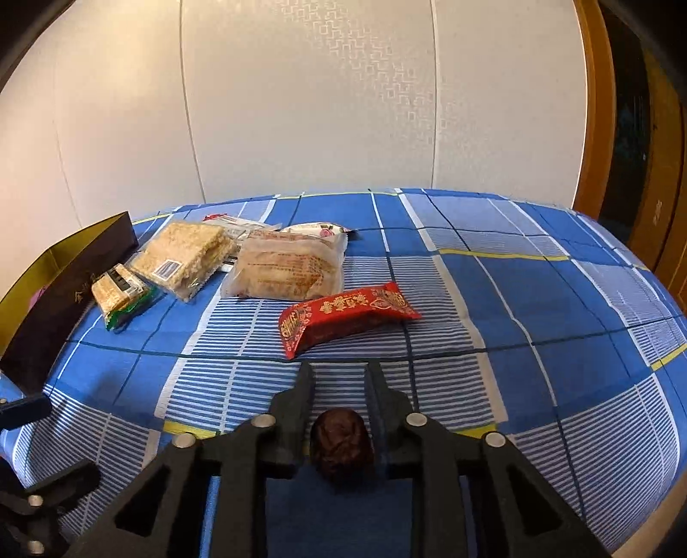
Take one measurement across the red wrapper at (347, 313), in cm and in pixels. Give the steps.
True span ≈ 8.0 cm
Opposite edges: (280, 335), (403, 296)
Span in pixels = √((403 - 280)² + (335 - 296)²) = 129 px
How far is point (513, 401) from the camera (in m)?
0.106
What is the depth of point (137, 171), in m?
0.343
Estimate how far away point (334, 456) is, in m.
0.085
